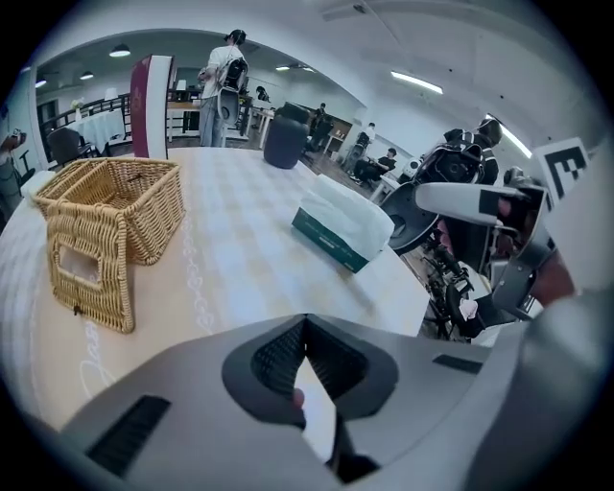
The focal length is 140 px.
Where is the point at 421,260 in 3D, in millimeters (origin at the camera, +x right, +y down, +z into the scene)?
(2206, 291, 2338)

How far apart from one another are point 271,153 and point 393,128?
15.618 ft

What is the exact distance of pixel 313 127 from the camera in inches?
108.91

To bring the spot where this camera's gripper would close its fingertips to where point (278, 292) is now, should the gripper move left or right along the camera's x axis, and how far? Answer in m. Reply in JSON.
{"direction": "left", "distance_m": 0.046}

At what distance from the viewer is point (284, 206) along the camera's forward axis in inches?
13.19

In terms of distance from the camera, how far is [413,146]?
9.234 ft

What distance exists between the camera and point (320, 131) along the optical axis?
2.557 metres

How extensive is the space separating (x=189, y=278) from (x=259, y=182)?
303 millimetres

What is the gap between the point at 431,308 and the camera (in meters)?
1.552

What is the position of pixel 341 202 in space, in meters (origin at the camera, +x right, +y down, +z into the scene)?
(0.056, -0.068, 0.224)

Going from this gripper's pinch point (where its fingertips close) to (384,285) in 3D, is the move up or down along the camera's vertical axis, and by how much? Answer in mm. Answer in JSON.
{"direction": "down", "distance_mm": 35}

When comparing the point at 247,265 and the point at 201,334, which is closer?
the point at 201,334

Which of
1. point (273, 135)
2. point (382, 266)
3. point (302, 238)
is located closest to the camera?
point (302, 238)

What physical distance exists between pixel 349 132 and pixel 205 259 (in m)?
5.687

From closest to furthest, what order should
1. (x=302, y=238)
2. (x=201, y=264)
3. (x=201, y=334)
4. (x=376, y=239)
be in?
(x=201, y=334)
(x=201, y=264)
(x=376, y=239)
(x=302, y=238)

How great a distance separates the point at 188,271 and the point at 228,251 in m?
0.064

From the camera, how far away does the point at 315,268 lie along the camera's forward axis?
0.249 meters

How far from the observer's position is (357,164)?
336.4cm

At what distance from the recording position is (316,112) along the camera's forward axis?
345.1 cm

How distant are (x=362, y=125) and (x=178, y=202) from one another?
5563mm

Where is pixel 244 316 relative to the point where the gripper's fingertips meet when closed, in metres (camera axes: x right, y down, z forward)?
(-0.083, 0.033, 0.046)

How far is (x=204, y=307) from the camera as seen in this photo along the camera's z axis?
0.467 ft

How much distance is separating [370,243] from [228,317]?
22.3 centimetres

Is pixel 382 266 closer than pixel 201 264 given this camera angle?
No

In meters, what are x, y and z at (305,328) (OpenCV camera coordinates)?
(-0.001, 0.062, 0.098)

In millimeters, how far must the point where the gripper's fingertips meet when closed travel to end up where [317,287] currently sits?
115

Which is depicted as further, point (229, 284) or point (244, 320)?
point (229, 284)
